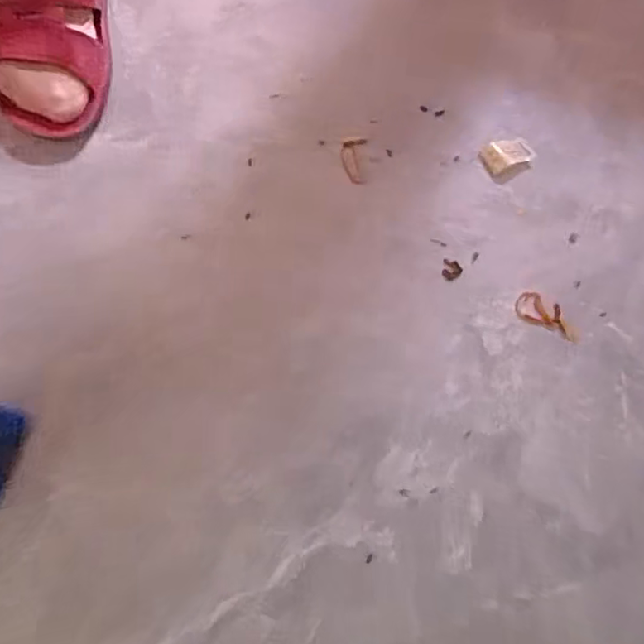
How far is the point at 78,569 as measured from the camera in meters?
0.384

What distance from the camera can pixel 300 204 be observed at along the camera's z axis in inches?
18.46

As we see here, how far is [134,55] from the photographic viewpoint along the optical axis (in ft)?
1.663

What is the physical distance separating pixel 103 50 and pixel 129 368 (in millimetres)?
287

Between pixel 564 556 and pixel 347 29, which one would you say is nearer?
pixel 564 556

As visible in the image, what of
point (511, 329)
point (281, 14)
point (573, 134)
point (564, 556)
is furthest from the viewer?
point (281, 14)

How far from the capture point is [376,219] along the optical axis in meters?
0.466

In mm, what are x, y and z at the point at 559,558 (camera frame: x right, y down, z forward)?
(157, 157, 380)

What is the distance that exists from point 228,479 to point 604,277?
1.066 ft

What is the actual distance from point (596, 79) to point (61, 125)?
458 mm

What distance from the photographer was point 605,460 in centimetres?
40.3

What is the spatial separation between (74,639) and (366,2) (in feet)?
1.883

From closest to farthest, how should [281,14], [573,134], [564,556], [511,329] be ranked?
[564,556] → [511,329] → [573,134] → [281,14]

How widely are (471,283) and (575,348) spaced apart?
91 mm

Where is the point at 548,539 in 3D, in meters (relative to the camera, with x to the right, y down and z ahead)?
(0.152, 0.146, 0.385)

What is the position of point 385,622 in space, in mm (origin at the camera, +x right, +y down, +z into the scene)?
(41, 192, 367)

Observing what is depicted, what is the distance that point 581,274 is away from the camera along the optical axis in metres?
0.450

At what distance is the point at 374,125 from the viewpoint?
1.592ft

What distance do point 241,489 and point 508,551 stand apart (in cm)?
18.5

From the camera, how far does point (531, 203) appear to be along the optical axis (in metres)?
0.460

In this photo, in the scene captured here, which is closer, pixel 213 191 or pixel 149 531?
pixel 149 531

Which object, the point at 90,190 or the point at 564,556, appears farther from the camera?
the point at 90,190

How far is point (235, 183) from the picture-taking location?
0.474m
